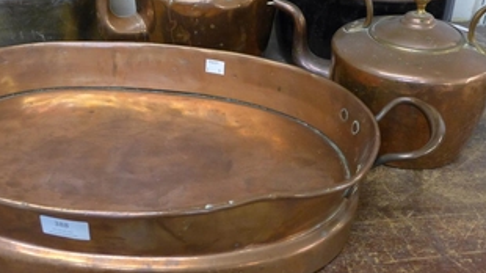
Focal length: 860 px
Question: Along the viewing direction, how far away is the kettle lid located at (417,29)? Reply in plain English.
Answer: The kettle lid located at (417,29) lies at roughly 39.4 in from the camera.

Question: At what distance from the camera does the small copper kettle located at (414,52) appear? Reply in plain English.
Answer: The small copper kettle located at (414,52) appears at a camera distance of 38.8 in.

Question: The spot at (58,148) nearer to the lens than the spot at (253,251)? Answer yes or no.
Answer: No.

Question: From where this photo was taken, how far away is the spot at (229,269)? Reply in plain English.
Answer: The spot at (229,269) has a depth from the camera of 33.0 in.

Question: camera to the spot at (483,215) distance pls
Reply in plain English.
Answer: Seen from the camera, the spot at (483,215) lies at a depth of 37.1 in.

